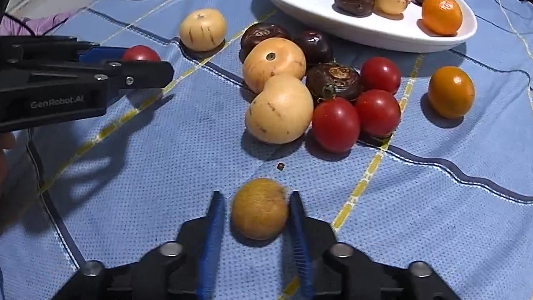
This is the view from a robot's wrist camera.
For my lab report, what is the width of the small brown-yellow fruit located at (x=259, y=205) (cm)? 2.5 cm
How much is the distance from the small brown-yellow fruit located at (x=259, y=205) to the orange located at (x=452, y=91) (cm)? 14.7 cm
